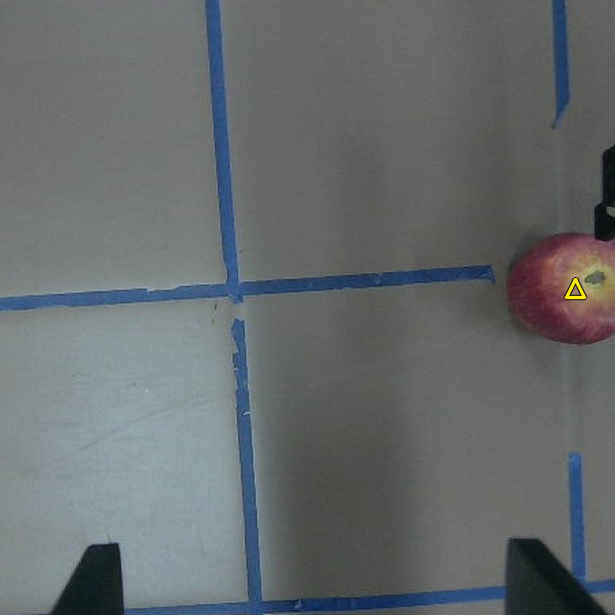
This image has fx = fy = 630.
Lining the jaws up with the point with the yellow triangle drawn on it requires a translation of 18.0 centimetres to the right and 5.6 centimetres up.
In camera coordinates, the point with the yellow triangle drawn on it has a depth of 38.9 centimetres.
